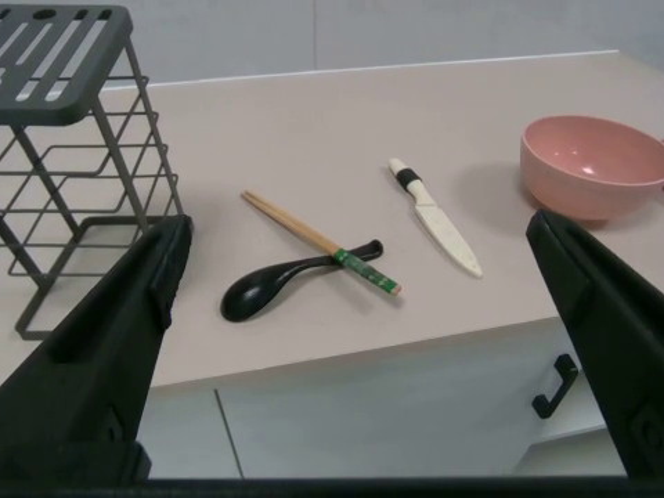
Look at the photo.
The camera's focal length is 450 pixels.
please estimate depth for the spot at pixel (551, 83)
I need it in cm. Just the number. 79.0
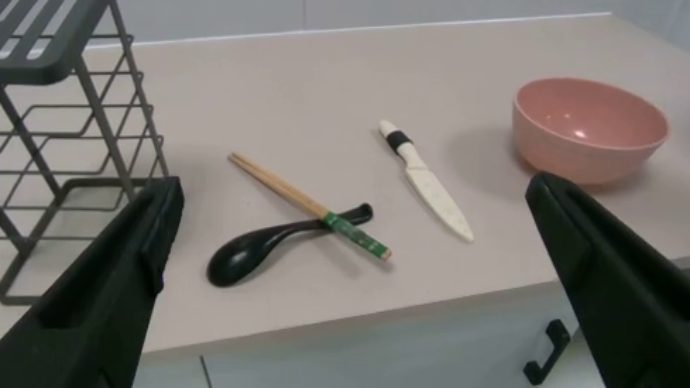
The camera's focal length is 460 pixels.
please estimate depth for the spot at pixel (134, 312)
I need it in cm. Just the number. 9.3
